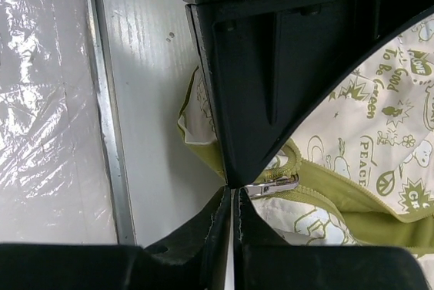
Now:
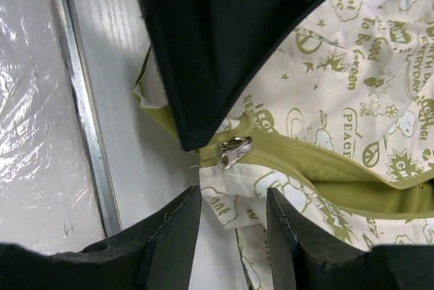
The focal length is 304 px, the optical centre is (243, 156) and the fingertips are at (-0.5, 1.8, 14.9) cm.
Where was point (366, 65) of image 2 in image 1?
[385, 94]
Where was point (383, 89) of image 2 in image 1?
[401, 118]
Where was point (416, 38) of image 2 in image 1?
out of view
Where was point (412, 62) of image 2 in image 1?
[432, 94]
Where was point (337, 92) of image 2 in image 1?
[356, 121]
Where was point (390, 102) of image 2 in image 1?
[407, 132]
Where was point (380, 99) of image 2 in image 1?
[397, 129]
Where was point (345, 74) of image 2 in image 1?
[365, 103]
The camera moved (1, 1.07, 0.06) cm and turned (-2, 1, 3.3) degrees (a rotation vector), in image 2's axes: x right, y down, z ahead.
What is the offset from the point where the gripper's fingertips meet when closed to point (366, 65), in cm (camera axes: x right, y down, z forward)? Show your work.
In image 1: (385, 94)
Lens distortion: small
With the camera's turn undone = (385, 94) rotated by (2, -1, -3.3) degrees = (376, 75)
Parallax in x = 376 - 366 = 10 px
Pixels from centre = 376 - 243 = 133 px
Depth = (focal length · move right - pixels from centre · move ahead) / parallax = (304 · 1 - 133 · 0.06) / 10 = (304 - 7.98) / 10 = 296.02 / 10 = 29.6 cm
Right of the camera ≈ 12.1 cm
Down from the camera ≈ -9.0 cm
From the fingertips = (right, down, depth) - fingertips = (12.1, -9.0, 29.6) - (-0.5, 1.8, 14.9) = (12.6, -10.8, 14.7) cm
Is that point where the fingertips would close? no
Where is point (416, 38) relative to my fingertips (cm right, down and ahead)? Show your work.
In image 1: out of view, so can't triangulate
Depth ≈ 29.4 cm
Right of the camera ≈ 17.0 cm
Down from the camera ≈ -11.6 cm
From the fingertips = (right, down, depth) - fingertips = (17.0, -11.6, 29.4) - (-0.5, 1.8, 14.9) = (17.5, -13.4, 14.5) cm
Is that point where the fingertips would close? no
